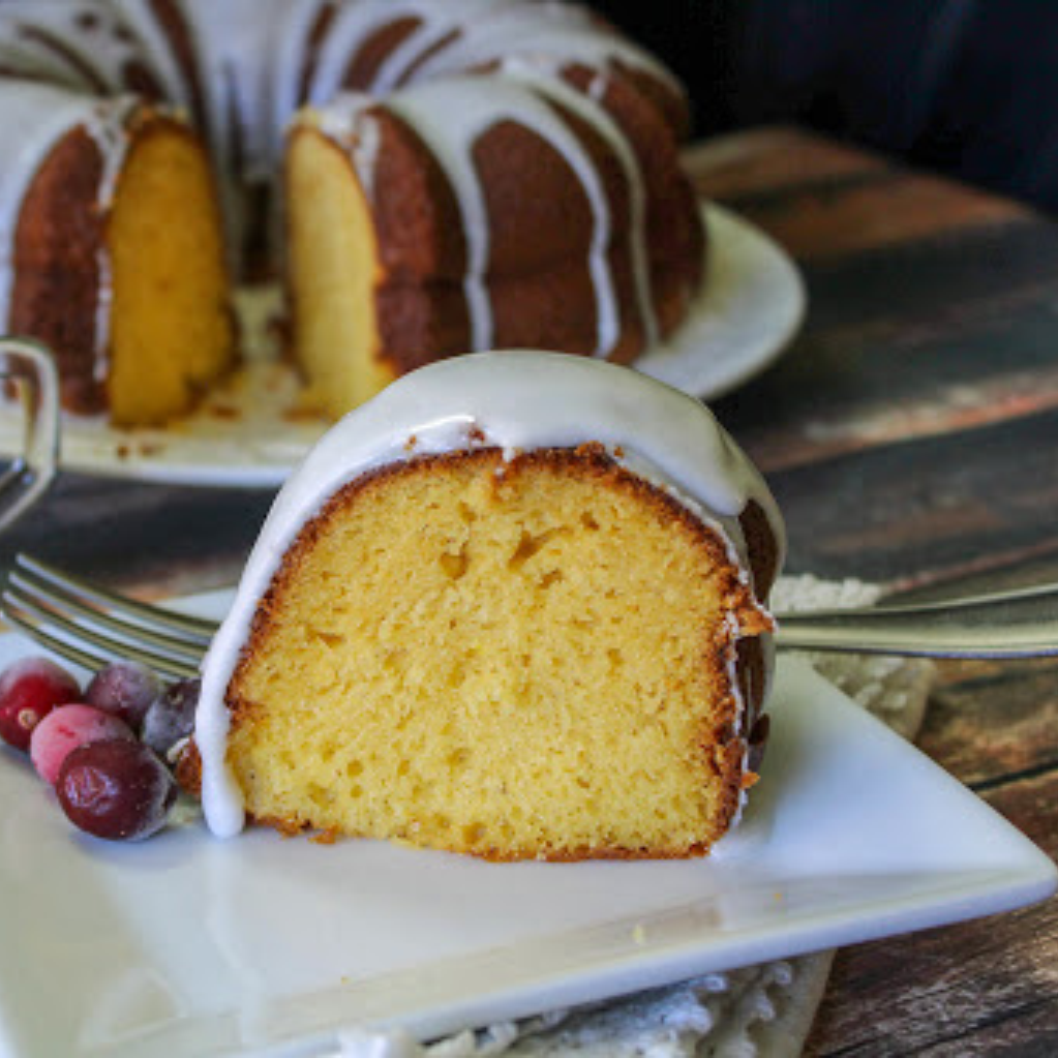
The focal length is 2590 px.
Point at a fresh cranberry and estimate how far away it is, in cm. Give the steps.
Pixel: (116, 789)
Endpoints: (57, 783), (175, 798)
Apparent size = √((175 − 57)² + (798 − 783)²) = 119 px
True size ≈ 1.9 cm
Distance = focal length × true size / apparent size = 2590 × 1.9 / 119 = 41.4 cm
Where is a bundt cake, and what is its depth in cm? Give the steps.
Pixel: (501, 625)
Endpoints: (197, 736), (780, 519)
Apparent size = √((780 − 197)² + (736 − 519)²) = 622 px
True size ≈ 9.9 cm
Distance = focal length × true size / apparent size = 2590 × 9.9 / 622 = 41.2 cm
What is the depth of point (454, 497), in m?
0.408
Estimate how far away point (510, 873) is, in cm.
41.0
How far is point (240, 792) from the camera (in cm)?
42.0
